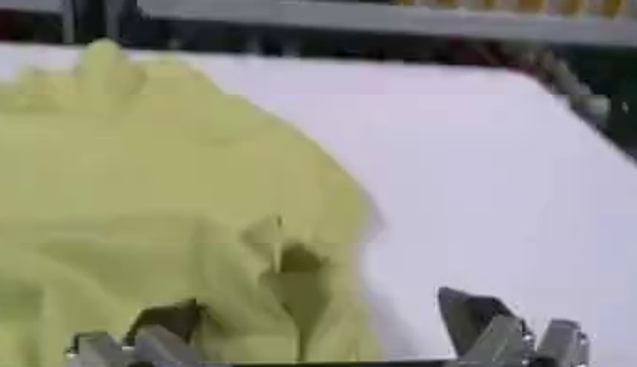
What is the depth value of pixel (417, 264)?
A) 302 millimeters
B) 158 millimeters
A
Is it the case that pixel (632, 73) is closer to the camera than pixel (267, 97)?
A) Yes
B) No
B
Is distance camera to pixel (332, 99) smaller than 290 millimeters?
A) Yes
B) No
B
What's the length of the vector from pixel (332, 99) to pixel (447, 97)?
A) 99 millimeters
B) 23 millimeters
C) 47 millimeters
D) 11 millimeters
A
